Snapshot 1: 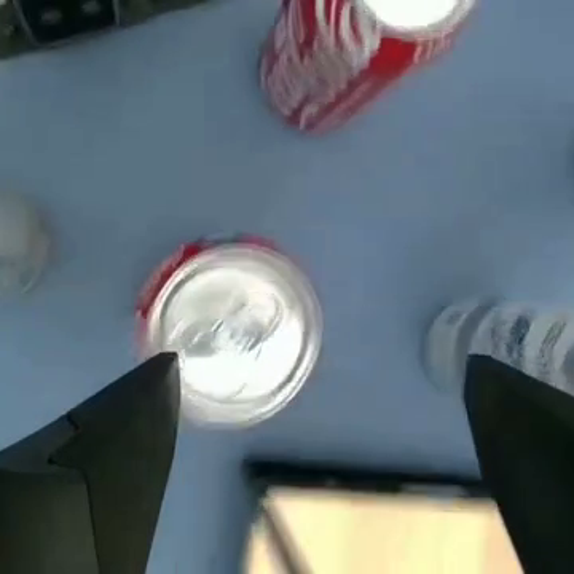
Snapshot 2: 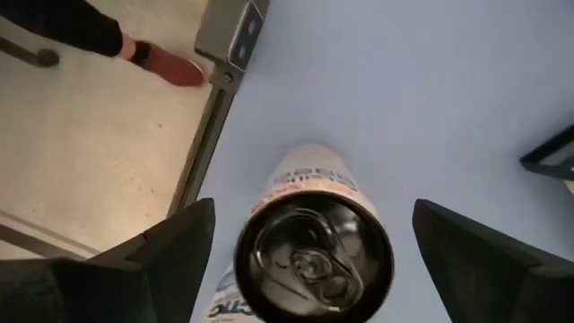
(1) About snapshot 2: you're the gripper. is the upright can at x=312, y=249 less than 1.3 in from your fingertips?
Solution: yes
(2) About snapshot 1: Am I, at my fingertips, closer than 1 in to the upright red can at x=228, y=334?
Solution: no
